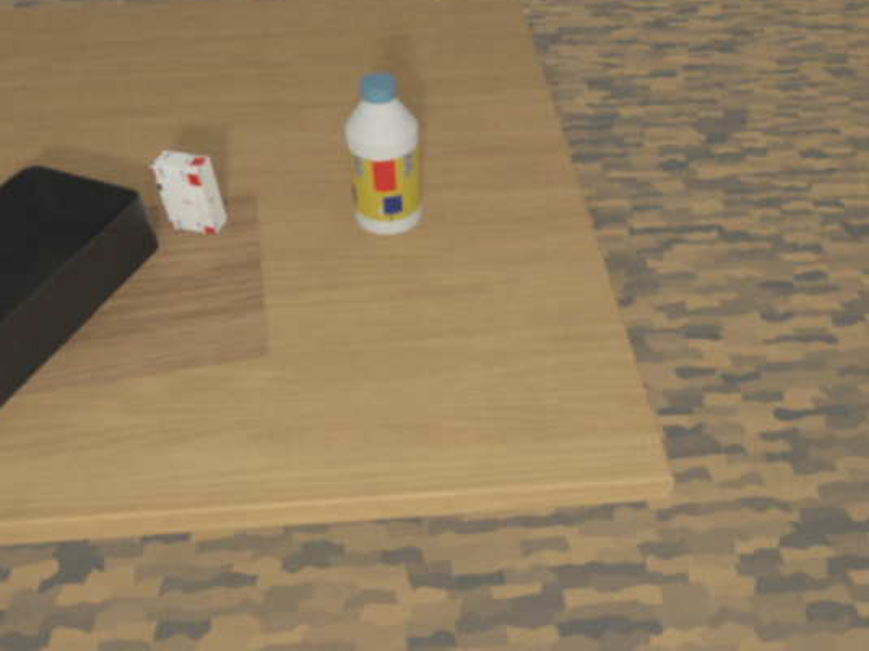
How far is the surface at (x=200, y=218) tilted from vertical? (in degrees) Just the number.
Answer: 0
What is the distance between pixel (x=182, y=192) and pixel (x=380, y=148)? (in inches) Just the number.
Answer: 7.5
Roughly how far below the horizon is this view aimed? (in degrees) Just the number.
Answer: 46
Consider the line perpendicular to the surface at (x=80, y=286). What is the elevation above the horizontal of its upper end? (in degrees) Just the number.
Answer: 0
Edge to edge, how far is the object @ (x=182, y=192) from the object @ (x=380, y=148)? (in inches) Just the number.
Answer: 4.9
